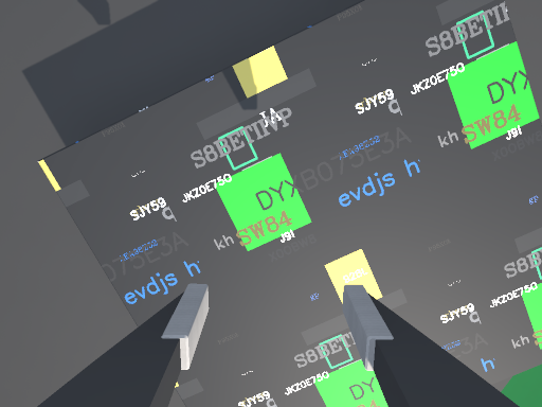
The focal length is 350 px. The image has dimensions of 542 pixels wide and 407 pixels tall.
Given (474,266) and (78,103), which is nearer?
(474,266)

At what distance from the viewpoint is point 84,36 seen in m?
0.200

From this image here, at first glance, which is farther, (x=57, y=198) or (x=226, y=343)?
(x=57, y=198)

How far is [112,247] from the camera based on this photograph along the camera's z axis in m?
0.176

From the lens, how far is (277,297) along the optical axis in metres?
0.183

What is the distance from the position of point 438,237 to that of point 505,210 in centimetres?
3.5

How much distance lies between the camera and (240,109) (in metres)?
0.164

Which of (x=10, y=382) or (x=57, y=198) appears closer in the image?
(x=57, y=198)

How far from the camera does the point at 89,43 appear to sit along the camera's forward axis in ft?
0.660

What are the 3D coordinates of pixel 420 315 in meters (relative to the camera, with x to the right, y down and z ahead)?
(0.079, 0.059, 0.188)

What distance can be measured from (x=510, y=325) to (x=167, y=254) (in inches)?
7.28

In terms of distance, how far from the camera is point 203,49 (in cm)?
20.3

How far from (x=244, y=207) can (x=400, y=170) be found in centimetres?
7.8

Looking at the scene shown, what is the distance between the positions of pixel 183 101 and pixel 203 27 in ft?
0.214

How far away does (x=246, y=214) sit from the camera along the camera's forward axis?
0.572 ft

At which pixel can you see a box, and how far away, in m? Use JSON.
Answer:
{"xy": [330, 200], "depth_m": 0.174}

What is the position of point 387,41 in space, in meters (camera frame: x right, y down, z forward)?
(0.053, -0.073, 0.160)

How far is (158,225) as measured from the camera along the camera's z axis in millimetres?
174
